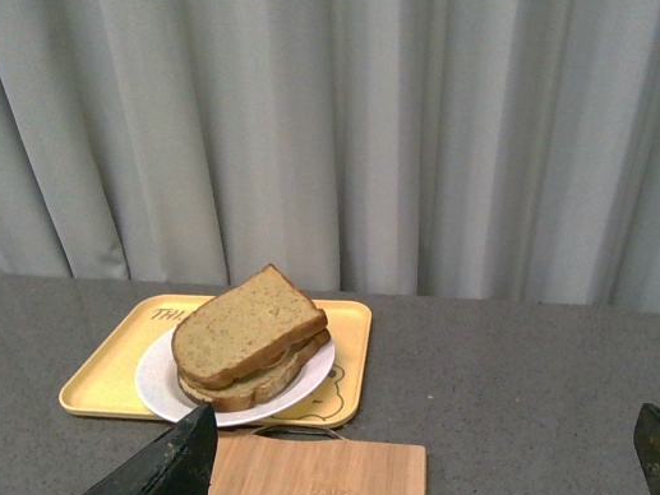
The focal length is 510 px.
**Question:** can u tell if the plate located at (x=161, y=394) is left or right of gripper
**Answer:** left

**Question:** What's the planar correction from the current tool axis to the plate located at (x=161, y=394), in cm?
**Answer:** left by 21.3 and down by 25.3

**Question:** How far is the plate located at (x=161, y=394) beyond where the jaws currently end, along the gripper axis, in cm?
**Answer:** 30.2

